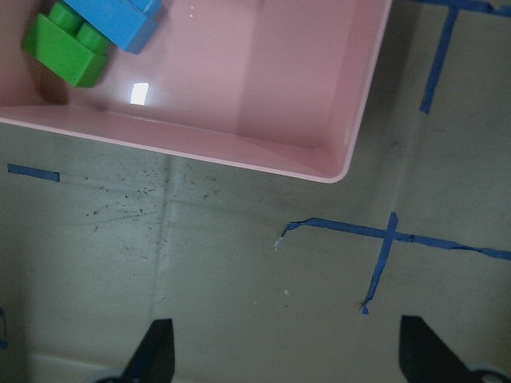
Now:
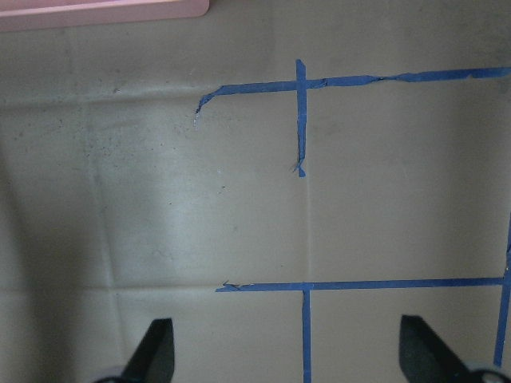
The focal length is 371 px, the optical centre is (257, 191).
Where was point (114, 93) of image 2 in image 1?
[204, 199]
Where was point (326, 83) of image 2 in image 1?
[413, 239]
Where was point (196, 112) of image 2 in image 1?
[280, 235]
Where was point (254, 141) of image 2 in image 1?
[329, 273]
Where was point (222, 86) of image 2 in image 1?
[312, 218]
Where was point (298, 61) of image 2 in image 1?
[393, 213]
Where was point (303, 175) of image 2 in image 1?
[366, 313]
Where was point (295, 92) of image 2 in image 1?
[381, 239]
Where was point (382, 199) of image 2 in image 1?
hidden
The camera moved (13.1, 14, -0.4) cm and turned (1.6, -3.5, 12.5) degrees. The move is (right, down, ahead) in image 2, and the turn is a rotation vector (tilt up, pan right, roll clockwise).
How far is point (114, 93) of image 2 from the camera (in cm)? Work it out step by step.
Match in image 1: (204, 199)
Lens distortion: small
Without the rotation = (204, 199) rotated by (-1.6, 3.5, -12.5) degrees = (231, 218)
Shift in y = 218 - 93 = 125 px
Pixels from centre = 218 - 191 = 27 px
Depth = (focal length * move down - pixels from centre * move ahead) / shift = (371 * 14 - 27 * (-0.4)) / 125 = (5194 - (-10.8)) / 125 = 5204.8 / 125 = 41.6 cm
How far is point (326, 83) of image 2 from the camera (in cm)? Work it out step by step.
Match in image 1: (413, 239)
Lens distortion: small
Without the rotation = (413, 239) rotated by (-1.6, 3.5, -12.5) degrees = (449, 212)
Shift in y = 212 - 83 = 129 px
Pixels from centre = 212 - 191 = 21 px
Depth = (focal length * move down - pixels from centre * move ahead) / shift = (371 * 14 - 21 * (-0.4)) / 129 = (5194 - (-8.4)) / 129 = 5202.4 / 129 = 40.3 cm
